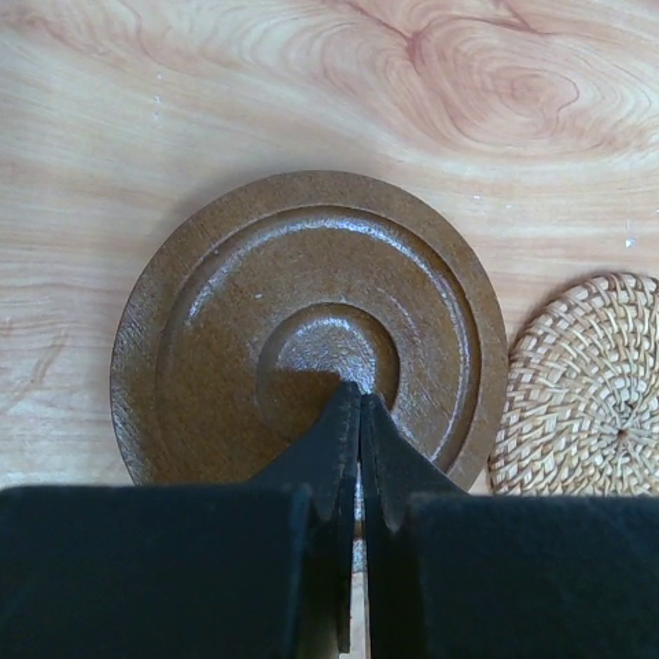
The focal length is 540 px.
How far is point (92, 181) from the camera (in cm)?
12.8
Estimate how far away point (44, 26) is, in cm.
12.3
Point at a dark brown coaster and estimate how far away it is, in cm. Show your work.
Location: (312, 280)
Endpoints: (120, 325), (503, 330)
Size in pixels = sqrt((503 - 120)^2 + (330 - 325)^2) = 383 px
True size ≈ 10.2 cm
Distance = focal length * true size / size in pixels = 540 * 10.2 / 383 = 14.4 cm
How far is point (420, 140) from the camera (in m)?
0.16
